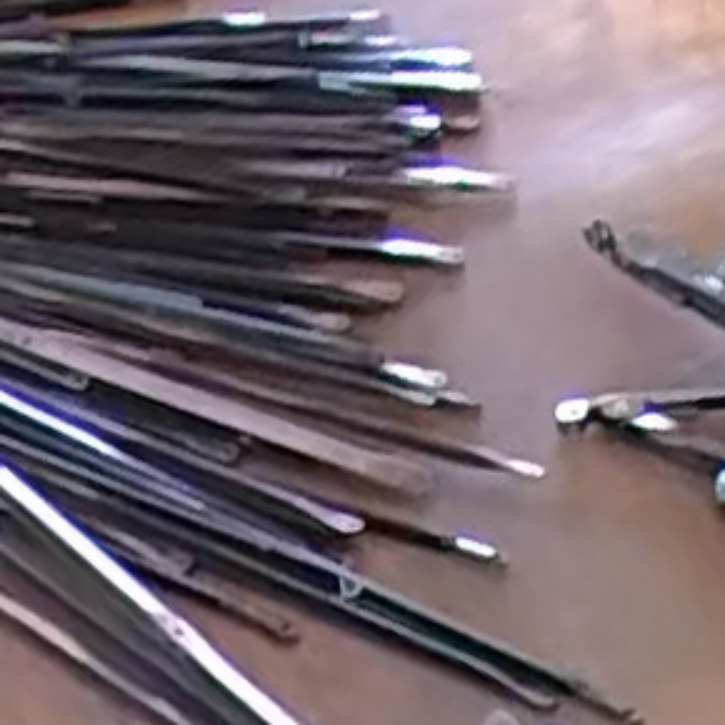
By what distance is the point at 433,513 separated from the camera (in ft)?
1.029

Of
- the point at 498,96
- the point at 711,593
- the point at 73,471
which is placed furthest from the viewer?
the point at 498,96

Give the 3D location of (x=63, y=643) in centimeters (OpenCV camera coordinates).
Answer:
(-5.3, 5.0, 30.0)

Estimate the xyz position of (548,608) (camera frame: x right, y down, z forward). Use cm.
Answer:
(3.3, 4.4, 29.5)

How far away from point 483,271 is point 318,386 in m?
0.052

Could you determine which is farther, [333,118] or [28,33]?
[28,33]

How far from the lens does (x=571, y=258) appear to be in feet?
1.192

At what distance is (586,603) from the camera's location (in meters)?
0.294

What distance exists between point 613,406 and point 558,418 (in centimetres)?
1.1

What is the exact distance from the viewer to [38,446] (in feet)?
1.080

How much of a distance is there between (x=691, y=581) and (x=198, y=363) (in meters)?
0.112

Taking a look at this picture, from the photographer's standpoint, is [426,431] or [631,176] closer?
[426,431]

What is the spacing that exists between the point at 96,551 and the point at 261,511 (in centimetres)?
3.1

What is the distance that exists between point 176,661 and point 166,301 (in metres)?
0.096

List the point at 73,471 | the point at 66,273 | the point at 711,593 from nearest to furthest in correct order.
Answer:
the point at 711,593 < the point at 73,471 < the point at 66,273

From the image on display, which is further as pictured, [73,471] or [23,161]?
[23,161]

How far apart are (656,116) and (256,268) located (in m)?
0.107

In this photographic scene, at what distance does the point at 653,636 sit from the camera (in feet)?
0.942

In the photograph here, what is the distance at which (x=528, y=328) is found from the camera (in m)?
0.353

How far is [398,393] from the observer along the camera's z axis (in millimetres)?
339

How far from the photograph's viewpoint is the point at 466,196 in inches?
15.17

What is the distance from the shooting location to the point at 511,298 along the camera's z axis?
35.9 centimetres

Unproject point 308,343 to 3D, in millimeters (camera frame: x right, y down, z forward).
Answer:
(-11, -4, 351)
